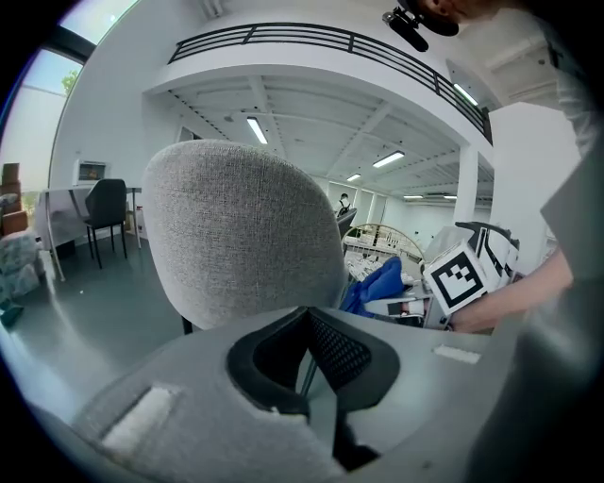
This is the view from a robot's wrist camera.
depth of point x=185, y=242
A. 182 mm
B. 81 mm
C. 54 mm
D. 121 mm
D
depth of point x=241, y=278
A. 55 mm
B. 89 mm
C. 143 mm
C
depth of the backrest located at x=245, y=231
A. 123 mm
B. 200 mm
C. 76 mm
A
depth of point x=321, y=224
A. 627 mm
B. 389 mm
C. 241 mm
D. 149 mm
D
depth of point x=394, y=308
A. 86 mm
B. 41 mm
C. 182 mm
C
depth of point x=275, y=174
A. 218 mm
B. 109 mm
B
